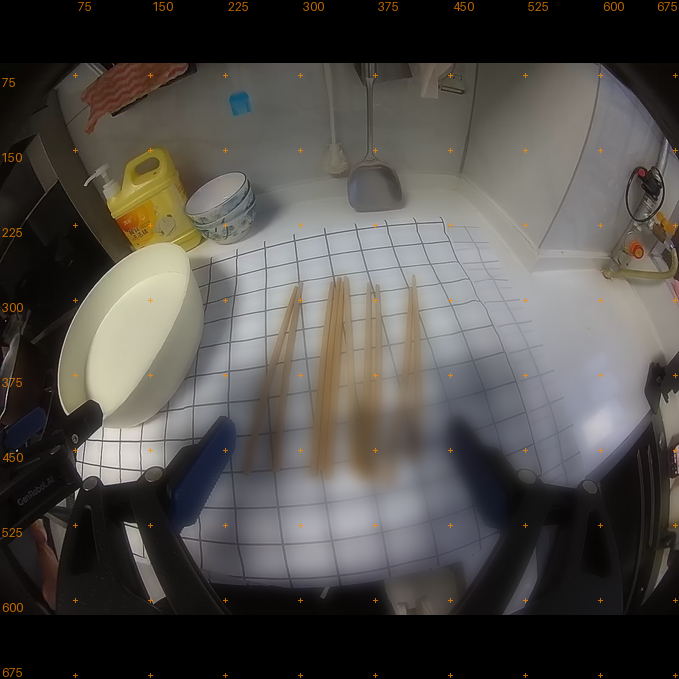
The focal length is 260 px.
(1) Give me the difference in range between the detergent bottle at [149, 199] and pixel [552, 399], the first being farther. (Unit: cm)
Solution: 4
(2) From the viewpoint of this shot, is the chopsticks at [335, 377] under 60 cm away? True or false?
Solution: true
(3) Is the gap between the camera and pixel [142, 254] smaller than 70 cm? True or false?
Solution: true
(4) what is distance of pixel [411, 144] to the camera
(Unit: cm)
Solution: 37
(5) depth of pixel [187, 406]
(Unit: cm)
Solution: 27
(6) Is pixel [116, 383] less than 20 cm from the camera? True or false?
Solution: false
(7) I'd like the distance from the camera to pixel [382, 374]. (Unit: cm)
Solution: 28
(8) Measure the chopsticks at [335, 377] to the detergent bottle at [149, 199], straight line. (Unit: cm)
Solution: 41
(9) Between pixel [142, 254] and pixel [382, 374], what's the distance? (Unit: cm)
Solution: 42
